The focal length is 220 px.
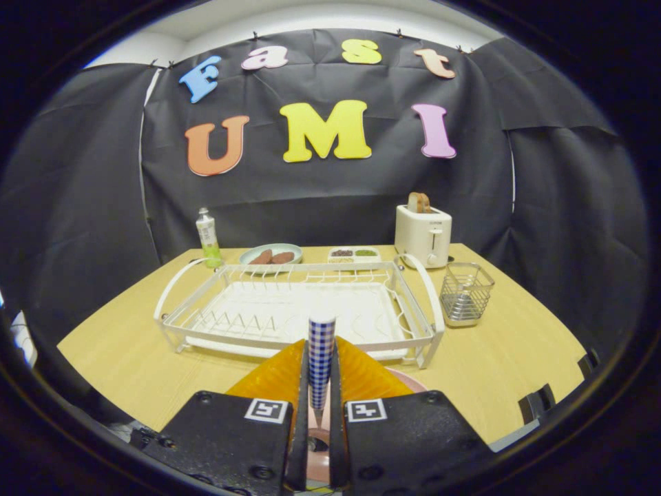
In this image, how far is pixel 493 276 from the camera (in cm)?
46.6

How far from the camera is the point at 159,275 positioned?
23.24 inches

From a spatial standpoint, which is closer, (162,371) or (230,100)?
(162,371)

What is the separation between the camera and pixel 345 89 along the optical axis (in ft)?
2.24

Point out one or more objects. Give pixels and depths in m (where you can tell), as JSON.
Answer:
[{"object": "white toaster", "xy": [423, 234], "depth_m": 0.539}, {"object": "orange plate", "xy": [318, 468]}, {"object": "wire mesh basket", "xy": [465, 294]}, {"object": "green-capped bottle", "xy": [208, 238], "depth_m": 0.599}, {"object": "white wire dish rack", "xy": [296, 310]}, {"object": "spoon", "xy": [321, 348], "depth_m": 0.104}]

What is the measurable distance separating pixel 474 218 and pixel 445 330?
75.3cm

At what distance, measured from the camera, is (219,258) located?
64.5cm

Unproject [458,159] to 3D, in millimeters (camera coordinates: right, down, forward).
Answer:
(554, -438, 761)

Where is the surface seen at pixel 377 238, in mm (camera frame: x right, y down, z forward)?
(191, -44, 885)

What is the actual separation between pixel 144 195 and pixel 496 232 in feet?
5.57

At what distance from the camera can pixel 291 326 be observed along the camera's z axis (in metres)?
0.35

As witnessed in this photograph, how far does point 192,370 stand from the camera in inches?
9.19

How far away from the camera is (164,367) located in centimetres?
22.4

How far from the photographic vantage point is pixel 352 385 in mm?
87

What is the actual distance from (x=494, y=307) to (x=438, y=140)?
77.2 cm

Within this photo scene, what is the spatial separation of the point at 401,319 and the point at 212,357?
0.33 metres

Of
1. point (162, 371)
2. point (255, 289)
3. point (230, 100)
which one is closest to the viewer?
point (162, 371)

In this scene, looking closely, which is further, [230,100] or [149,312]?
[230,100]
